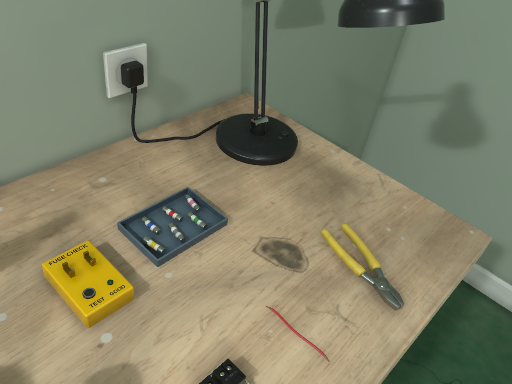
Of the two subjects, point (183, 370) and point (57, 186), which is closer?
point (183, 370)

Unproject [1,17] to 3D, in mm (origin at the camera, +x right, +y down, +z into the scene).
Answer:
(-342, -235, 609)

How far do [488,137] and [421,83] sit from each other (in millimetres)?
295

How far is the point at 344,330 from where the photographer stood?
2.014ft

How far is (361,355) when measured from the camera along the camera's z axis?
588mm

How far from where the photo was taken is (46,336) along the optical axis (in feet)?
1.808

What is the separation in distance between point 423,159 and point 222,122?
1.065 meters

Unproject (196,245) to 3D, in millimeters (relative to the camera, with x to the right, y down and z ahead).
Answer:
(-91, 82, 695)

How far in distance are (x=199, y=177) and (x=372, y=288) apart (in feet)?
1.167

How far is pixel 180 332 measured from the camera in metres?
0.579

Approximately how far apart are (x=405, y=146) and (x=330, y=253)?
3.858 feet

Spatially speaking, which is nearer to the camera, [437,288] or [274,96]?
[437,288]

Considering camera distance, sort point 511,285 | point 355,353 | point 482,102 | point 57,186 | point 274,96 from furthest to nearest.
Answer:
point 511,285
point 482,102
point 274,96
point 57,186
point 355,353

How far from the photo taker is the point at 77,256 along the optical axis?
2.015ft

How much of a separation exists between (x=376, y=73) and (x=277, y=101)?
55.1 cm

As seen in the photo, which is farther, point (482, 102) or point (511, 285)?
point (511, 285)

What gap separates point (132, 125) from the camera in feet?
2.779

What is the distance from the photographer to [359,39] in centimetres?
137.1

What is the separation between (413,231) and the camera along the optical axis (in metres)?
0.786

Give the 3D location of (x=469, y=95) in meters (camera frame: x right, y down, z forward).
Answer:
(0.717, -0.324, 1.520)

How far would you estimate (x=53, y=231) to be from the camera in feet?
2.227

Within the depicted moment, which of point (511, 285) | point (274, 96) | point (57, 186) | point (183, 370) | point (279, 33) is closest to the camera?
point (183, 370)

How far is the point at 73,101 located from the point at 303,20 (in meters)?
0.613
